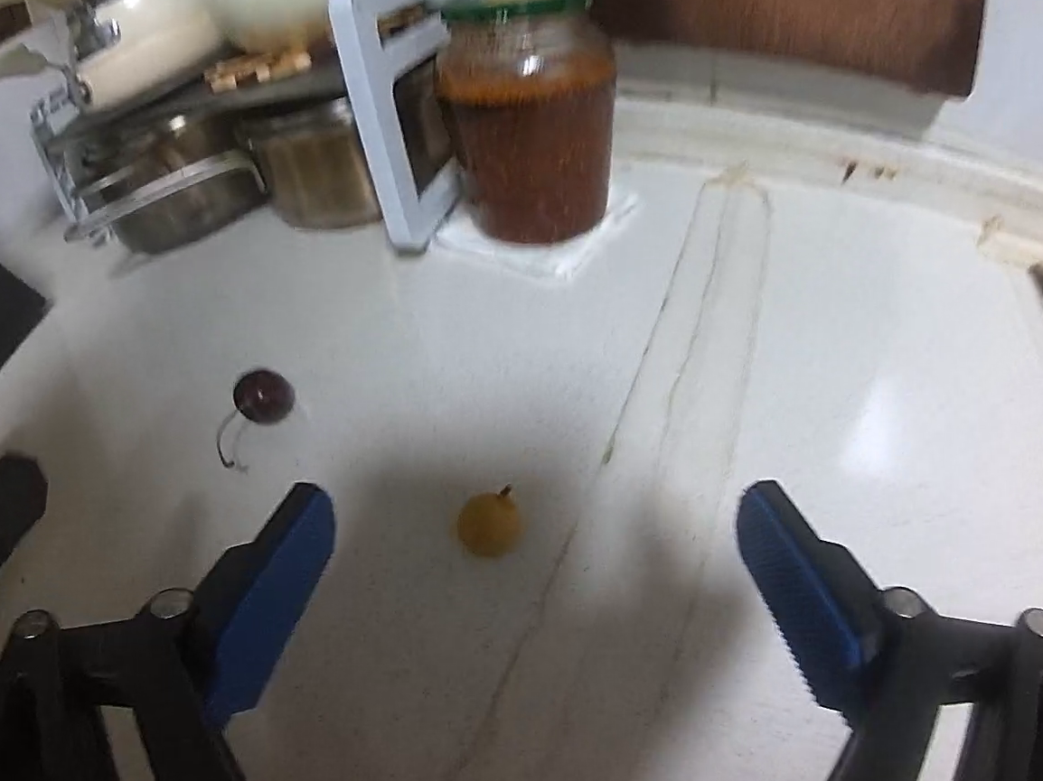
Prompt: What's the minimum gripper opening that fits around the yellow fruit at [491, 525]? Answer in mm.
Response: The breadth of the yellow fruit at [491, 525] is about 24 millimetres.

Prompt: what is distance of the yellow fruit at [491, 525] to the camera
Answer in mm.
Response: Measured from the camera, the yellow fruit at [491, 525] is 185 millimetres away.

